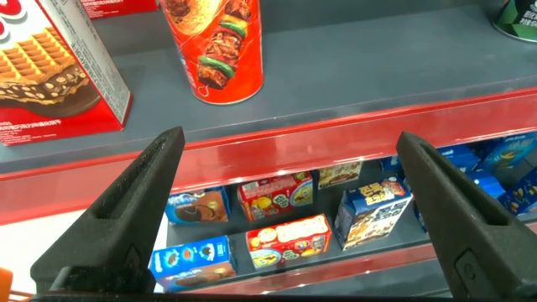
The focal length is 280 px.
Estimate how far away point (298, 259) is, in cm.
52.7
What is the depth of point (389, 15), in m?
0.31
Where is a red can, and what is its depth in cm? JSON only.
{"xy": [214, 46], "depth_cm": 19.7}
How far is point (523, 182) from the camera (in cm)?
52.5
